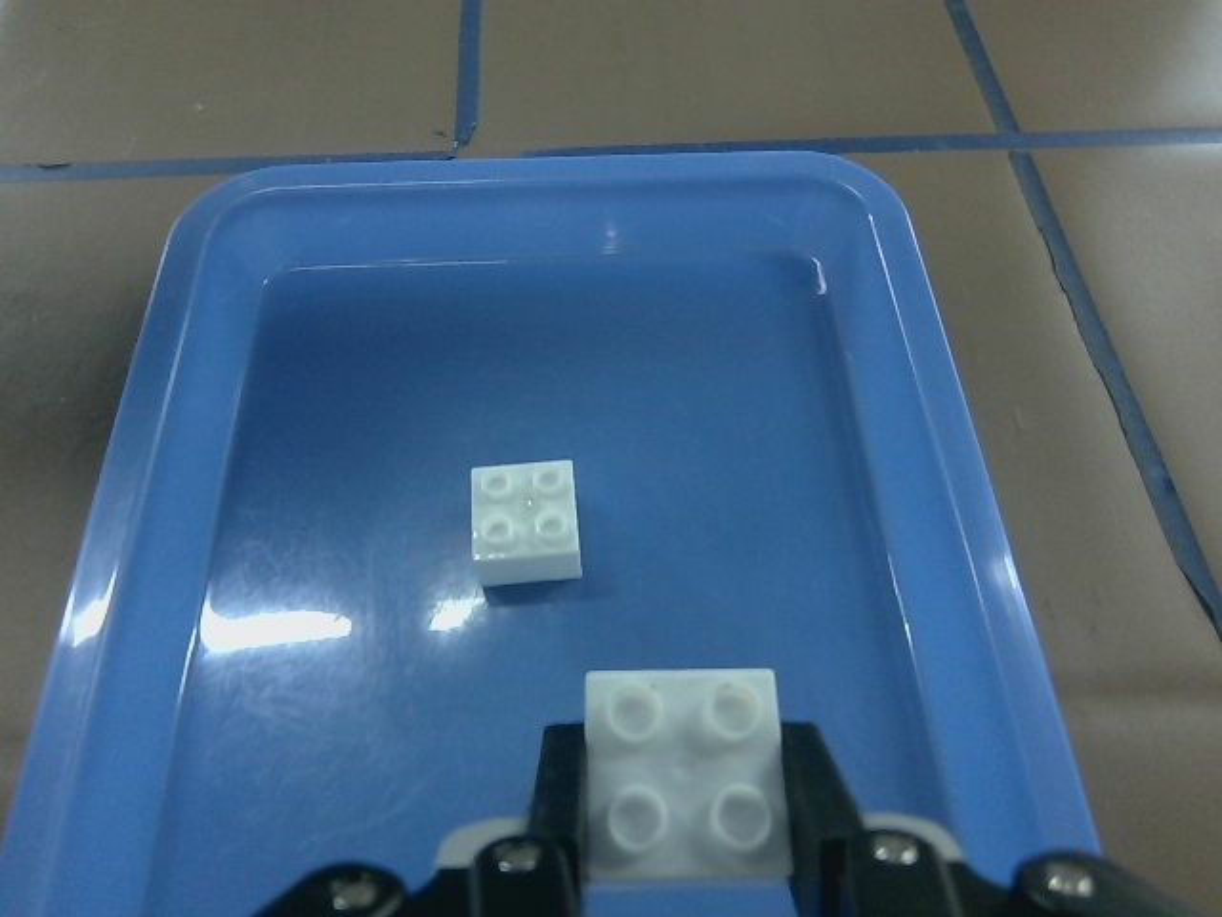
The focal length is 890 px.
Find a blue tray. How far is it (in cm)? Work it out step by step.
Position in the image: (291, 688)
Endpoints: (83, 549), (994, 506)
Apparent span = sqrt((994 - 83)^2 + (549 - 506)^2) = 912 px
Actual span: about 26.3 cm
Depth = focal length * actual span / apparent span = 890 * 26.3 / 912 = 25.7 cm
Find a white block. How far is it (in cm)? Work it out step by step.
Position in the image: (684, 803)
Endpoints: (685, 672), (690, 878)
Apparent span = sqrt((690 - 685)^2 + (878 - 672)^2) = 206 px
Actual span: about 3.1 cm
Depth = focal length * actual span / apparent span = 890 * 3.1 / 206 = 13.4 cm
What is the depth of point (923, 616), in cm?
26.6
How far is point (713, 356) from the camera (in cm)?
32.4
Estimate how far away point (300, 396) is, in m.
0.315
